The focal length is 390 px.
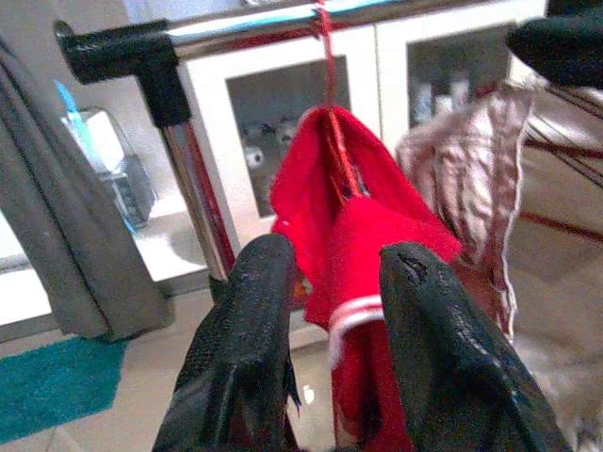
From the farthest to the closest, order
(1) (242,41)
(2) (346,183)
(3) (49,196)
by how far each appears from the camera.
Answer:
(3) (49,196) > (2) (346,183) > (1) (242,41)

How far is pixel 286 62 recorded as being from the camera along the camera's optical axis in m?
0.746

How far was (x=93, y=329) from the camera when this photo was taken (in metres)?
1.112

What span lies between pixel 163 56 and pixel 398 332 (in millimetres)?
204

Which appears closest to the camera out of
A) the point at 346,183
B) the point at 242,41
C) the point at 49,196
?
the point at 242,41

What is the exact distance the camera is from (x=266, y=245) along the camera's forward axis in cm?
9.0

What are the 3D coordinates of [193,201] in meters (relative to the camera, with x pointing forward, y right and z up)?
(0.277, -0.080, 0.019)

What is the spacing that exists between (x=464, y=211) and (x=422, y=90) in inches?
28.72

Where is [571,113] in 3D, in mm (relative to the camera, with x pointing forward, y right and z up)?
(286, 200, 87)

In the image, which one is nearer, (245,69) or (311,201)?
(311,201)

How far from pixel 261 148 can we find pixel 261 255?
2.872 feet

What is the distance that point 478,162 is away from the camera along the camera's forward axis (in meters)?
0.322

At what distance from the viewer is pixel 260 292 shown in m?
0.070

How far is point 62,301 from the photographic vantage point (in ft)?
3.463

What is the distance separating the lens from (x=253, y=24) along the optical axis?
216 millimetres

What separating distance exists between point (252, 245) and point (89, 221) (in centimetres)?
105.1

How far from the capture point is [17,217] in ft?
3.073

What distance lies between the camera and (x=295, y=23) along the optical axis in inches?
8.55

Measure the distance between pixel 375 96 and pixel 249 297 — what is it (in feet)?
2.671

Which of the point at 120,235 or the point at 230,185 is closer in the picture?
the point at 230,185

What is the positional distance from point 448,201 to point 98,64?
0.280 meters

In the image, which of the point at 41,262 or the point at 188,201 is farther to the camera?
the point at 41,262

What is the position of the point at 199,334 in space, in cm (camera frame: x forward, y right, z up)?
(6.9, -1.9, -1.9)
